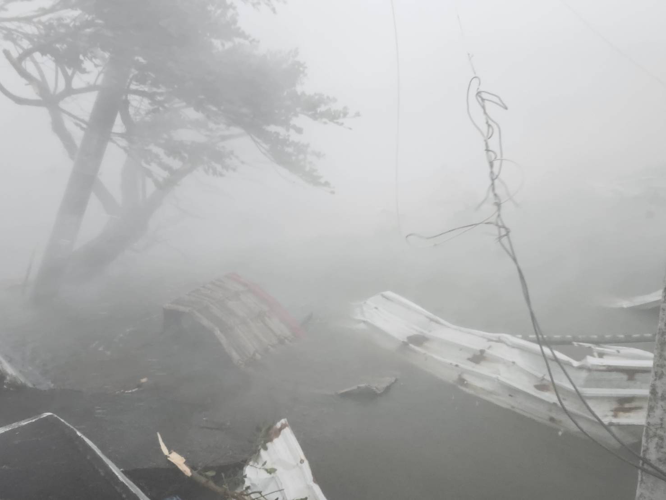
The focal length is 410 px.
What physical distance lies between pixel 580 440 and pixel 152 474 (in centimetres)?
495

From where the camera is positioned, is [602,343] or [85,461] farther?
[602,343]

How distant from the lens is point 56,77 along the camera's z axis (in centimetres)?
980

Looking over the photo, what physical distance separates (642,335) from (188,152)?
30.5 ft

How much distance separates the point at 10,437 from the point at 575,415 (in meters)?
5.71

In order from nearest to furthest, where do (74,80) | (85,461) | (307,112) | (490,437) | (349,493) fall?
1. (85,461)
2. (349,493)
3. (490,437)
4. (307,112)
5. (74,80)

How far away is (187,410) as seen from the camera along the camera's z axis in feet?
18.8

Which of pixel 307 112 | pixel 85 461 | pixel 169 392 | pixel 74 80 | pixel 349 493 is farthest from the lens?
pixel 74 80

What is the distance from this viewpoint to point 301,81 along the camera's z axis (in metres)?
10.5

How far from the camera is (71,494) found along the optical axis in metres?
2.33

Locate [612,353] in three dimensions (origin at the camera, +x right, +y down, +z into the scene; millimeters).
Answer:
(3919, 1451, 5730)

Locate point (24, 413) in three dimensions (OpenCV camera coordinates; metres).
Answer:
(-3.63, 1.93, 4.82)

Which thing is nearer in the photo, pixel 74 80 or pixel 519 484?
pixel 519 484

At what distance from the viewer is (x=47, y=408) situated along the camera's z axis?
501 centimetres

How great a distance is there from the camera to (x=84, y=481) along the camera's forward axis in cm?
242

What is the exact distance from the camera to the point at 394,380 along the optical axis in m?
6.56

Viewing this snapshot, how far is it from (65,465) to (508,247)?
13.3m

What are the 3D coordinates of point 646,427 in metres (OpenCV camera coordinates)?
(2.32, 1.31, 3.03)

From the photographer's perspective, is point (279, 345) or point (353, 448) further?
point (279, 345)

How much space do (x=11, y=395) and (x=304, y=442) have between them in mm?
3699

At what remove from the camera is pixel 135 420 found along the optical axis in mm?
5113

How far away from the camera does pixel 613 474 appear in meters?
4.62

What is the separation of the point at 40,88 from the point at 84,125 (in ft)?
8.22
